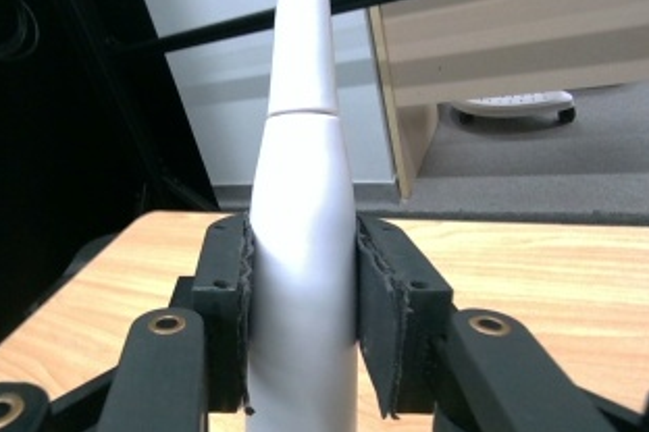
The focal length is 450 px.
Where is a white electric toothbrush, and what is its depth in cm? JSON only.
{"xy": [302, 354], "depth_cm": 9.1}
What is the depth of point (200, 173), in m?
1.57
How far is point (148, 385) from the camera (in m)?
0.06
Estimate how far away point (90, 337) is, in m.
0.41
